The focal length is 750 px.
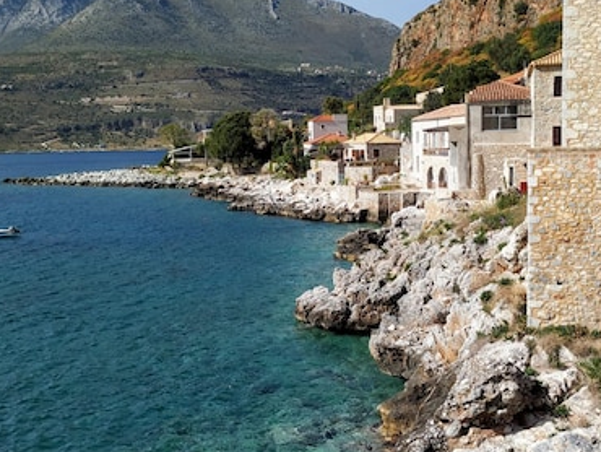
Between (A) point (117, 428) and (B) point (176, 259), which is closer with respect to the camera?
(A) point (117, 428)

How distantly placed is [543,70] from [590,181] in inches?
668

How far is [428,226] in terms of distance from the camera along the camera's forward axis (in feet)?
120

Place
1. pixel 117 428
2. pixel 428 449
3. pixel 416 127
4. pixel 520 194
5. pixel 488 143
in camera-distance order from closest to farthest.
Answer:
pixel 428 449
pixel 117 428
pixel 520 194
pixel 488 143
pixel 416 127

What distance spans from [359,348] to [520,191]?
984 centimetres

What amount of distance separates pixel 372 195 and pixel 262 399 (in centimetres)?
3896

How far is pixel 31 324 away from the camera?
105ft

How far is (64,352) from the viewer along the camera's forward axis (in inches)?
1103

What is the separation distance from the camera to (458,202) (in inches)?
1456

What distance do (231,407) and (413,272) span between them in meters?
10.4

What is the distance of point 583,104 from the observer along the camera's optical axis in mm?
19445

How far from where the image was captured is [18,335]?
30220 mm

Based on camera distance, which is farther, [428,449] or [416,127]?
[416,127]

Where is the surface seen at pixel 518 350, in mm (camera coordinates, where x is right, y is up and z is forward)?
(5456, -3102, 18709)

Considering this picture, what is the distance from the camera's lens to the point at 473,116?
41.5 m

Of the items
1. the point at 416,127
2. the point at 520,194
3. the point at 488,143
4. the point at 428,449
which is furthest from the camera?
the point at 416,127

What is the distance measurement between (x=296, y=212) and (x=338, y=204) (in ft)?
14.7

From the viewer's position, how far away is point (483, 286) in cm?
2339

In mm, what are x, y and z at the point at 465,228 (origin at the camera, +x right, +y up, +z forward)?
(6469, -97, 29397)

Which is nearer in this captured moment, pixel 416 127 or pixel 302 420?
pixel 302 420

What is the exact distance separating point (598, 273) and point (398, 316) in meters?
9.26

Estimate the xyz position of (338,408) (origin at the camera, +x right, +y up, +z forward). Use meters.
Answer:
(1.11, -5.28, 21.71)

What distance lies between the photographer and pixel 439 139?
166ft
